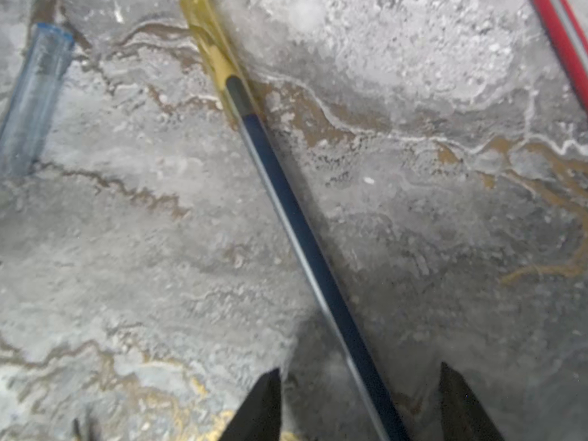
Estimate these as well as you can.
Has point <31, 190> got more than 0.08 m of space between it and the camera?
Yes
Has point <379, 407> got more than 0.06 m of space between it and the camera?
Yes
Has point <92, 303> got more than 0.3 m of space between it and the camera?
No
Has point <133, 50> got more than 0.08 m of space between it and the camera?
Yes
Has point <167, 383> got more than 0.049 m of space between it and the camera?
Yes
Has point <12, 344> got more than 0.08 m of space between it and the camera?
Yes
